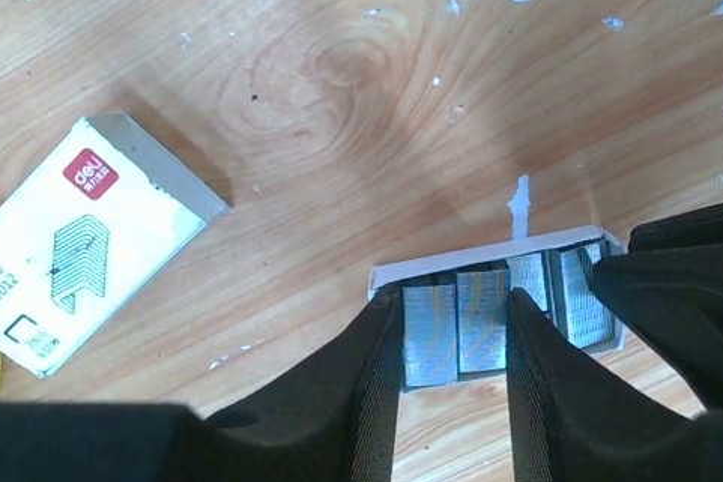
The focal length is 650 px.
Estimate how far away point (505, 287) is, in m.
0.16
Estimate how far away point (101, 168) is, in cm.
12.8
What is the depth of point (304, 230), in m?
0.15
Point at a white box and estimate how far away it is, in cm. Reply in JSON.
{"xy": [110, 206], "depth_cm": 13.1}
